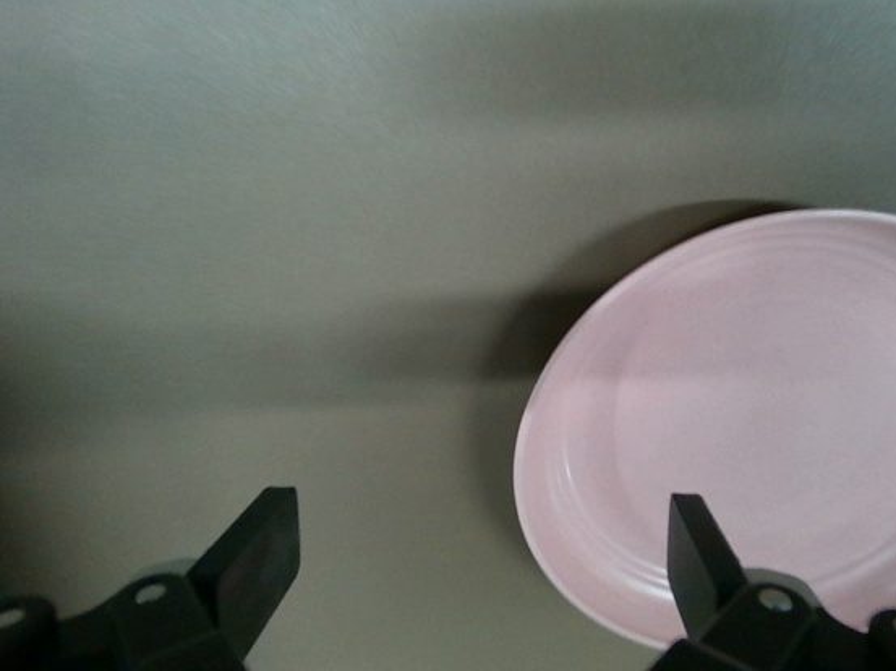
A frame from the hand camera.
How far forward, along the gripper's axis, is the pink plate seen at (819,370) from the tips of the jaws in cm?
roughly 7.8 centimeters
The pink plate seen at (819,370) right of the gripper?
yes
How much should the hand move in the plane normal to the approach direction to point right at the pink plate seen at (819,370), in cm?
right 12.3 centimeters and up 2.4 centimeters
